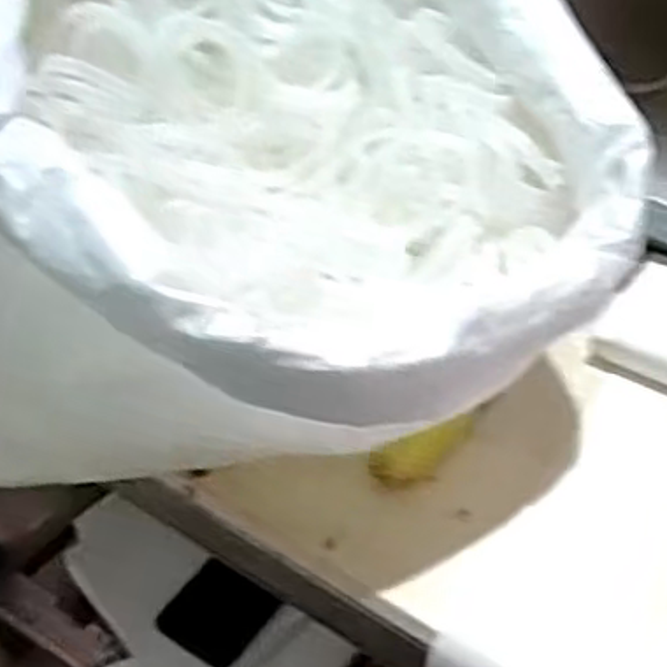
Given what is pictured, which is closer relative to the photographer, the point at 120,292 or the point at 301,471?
the point at 120,292

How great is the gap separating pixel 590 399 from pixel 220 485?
24.1 cm

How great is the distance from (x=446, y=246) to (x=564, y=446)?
0.500ft

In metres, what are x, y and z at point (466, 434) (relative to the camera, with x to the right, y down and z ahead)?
(0.082, 0.062, 0.625)

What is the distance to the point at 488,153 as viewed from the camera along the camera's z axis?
0.550 meters

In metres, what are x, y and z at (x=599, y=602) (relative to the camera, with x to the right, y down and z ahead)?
(0.144, 0.146, 0.544)

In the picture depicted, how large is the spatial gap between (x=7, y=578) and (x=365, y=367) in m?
0.767

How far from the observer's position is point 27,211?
0.475m

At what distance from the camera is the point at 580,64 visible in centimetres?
57.5

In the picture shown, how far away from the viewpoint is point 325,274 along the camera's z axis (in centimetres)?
58.1

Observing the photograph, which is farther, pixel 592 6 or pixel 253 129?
pixel 592 6

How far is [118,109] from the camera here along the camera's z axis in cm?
60.2

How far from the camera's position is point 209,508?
0.610 meters

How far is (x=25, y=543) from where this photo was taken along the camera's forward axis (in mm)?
1093

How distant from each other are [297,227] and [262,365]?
0.536ft

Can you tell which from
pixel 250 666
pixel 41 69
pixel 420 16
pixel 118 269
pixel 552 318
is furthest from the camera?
pixel 250 666

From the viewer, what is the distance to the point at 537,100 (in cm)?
58.5

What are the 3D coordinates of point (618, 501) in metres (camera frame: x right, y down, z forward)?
(0.168, 0.099, 0.592)

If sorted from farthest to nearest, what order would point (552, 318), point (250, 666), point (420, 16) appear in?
point (250, 666)
point (420, 16)
point (552, 318)

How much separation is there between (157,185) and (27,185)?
4.36 inches

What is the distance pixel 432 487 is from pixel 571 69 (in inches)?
9.79

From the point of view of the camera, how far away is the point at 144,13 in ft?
1.994

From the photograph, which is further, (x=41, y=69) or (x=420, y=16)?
(x=420, y=16)
